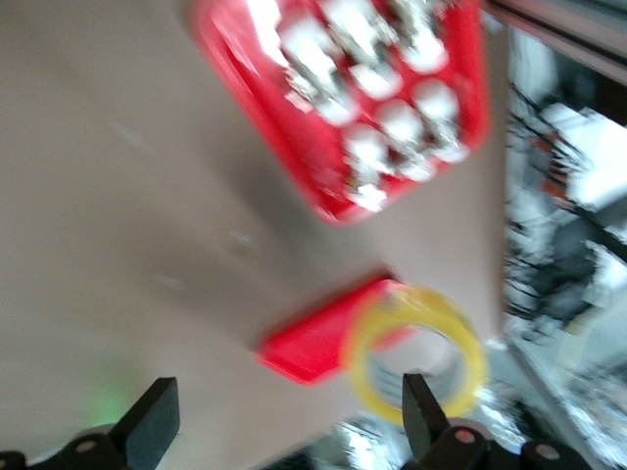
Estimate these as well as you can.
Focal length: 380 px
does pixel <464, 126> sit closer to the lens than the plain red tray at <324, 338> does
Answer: Yes
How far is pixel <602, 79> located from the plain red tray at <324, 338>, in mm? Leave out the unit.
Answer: 632
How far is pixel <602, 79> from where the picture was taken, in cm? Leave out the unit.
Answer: 48.7
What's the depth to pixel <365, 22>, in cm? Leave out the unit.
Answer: 37.4
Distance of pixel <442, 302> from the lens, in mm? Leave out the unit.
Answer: 319
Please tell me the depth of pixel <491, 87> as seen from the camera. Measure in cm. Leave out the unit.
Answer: 50.9
